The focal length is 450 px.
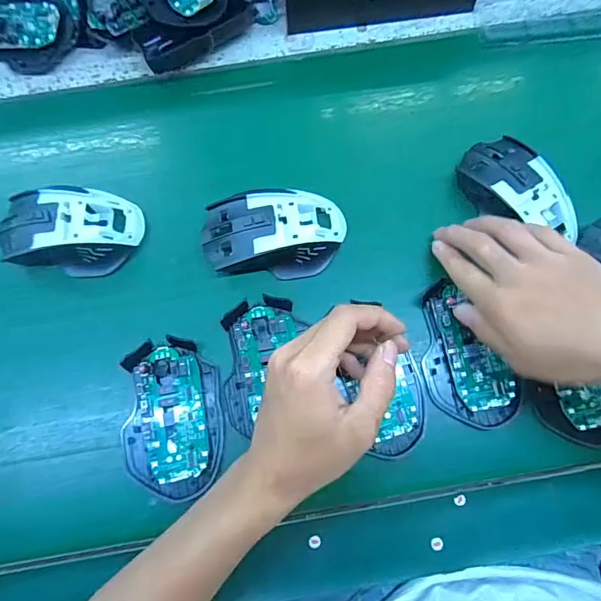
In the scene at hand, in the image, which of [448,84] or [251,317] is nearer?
[251,317]

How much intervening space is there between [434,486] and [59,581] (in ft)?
1.057

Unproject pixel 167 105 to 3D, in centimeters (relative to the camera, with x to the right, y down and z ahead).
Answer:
(-12.4, -18.3, 42.8)

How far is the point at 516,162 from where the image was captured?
0.365 metres

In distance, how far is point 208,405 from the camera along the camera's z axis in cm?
34.5

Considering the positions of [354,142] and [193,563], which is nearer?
[193,563]

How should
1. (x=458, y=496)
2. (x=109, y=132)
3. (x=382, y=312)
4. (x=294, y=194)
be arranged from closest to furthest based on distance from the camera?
1. (x=382, y=312)
2. (x=458, y=496)
3. (x=294, y=194)
4. (x=109, y=132)

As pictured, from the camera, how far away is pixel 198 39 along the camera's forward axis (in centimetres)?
42.0

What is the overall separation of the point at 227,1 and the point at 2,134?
246mm

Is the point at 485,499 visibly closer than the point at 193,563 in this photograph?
No

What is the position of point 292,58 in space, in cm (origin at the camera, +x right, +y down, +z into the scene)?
(-0.7, -23.3, 44.0)

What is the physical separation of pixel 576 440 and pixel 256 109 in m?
0.394

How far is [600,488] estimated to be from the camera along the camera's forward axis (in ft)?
1.089

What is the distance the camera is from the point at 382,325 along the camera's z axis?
271 millimetres

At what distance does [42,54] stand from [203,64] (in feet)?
0.498

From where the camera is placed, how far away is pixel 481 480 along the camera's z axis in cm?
33.2

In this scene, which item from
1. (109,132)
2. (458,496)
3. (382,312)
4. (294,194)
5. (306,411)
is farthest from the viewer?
(109,132)

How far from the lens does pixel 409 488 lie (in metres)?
0.327

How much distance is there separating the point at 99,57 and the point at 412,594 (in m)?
0.591

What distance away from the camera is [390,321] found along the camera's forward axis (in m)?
0.272

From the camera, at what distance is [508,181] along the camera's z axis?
35.6cm

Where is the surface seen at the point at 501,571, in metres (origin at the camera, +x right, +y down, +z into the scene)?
(0.193, 0.261, 0.426)

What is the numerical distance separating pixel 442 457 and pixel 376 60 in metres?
0.364
